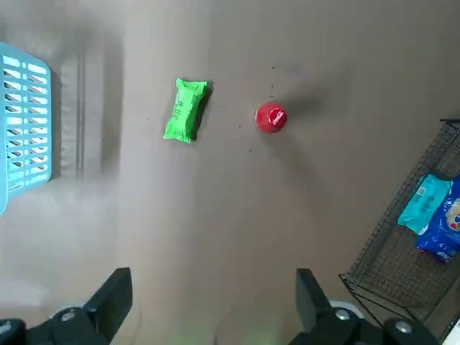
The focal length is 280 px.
Operator: What distance is the green snack at column 185, row 109 from the camera at? Answer in a sentence.
Robot: I'd say 53.5 centimeters.
Operator: lateral delta fingertips to the green snack at column 185, row 109
Tell me briefly.
Robot: Just about 8.1 centimeters to the left.
Operator: Using the camera on the wrist, should the hand be nudged up or down to point right at the green snack at column 185, row 109? Tell me briefly.
Robot: Should be up.
